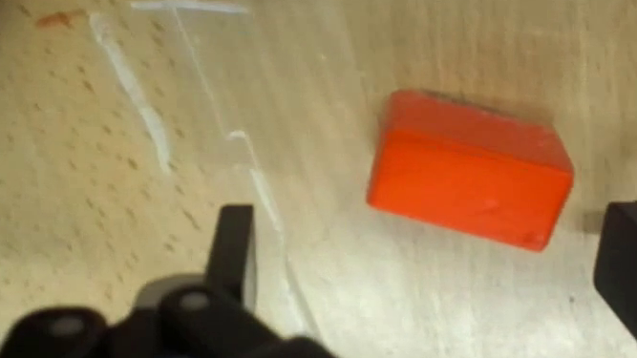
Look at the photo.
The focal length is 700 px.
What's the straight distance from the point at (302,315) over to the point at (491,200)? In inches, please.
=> 2.8
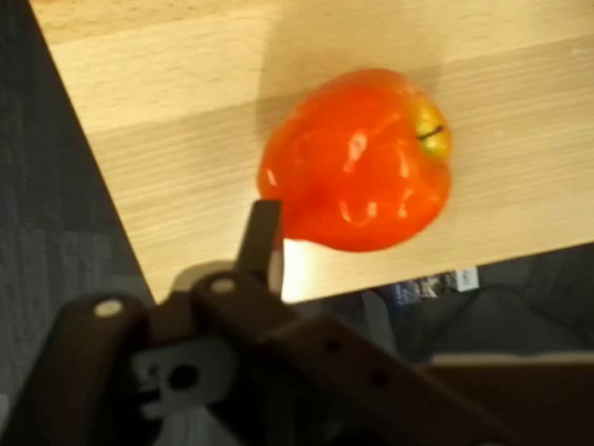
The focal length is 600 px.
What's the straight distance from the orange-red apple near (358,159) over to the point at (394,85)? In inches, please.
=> 1.5
